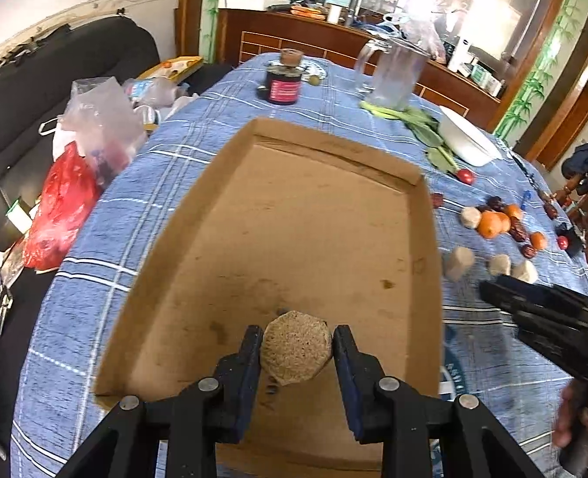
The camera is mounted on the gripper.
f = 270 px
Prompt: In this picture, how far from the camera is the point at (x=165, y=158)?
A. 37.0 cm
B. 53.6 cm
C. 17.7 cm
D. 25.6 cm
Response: D.

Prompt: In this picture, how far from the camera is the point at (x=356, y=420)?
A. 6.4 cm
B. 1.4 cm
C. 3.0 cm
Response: A.

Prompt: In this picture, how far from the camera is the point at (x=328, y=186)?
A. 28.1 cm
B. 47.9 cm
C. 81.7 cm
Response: A.

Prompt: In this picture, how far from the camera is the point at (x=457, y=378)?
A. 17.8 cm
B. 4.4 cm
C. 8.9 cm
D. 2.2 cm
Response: A.

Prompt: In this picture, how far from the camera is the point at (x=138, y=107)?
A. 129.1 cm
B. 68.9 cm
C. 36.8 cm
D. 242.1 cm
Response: B.

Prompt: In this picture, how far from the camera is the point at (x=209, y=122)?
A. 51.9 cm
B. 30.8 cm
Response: B.

